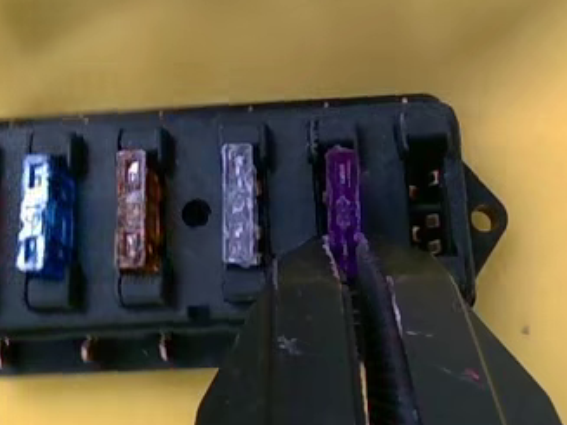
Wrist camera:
camera-to-point (162,30) distance - 6.0 inches.
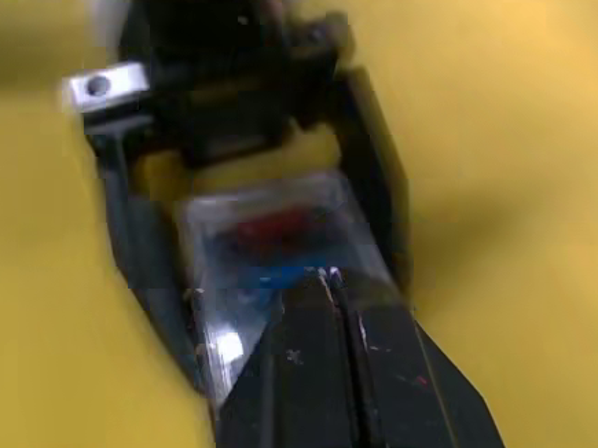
camera-to-point (289,293) distance - 3.2 inches.
